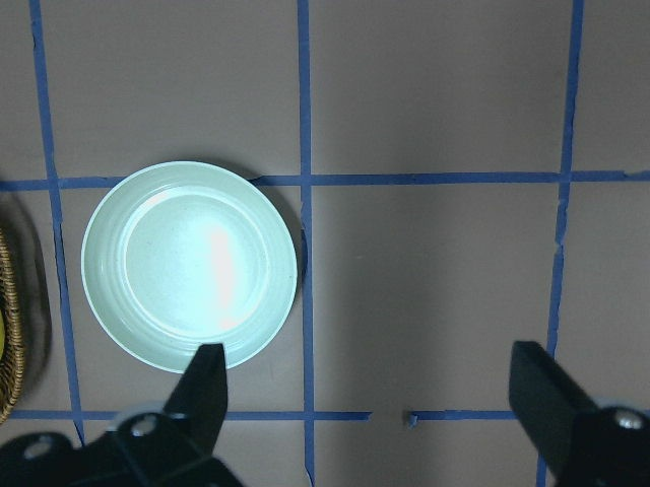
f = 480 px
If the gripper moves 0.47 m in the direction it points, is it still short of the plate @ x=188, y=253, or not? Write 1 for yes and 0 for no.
0
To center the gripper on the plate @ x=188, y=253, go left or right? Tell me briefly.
Should be left.
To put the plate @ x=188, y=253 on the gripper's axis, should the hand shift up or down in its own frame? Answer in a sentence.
Go down.
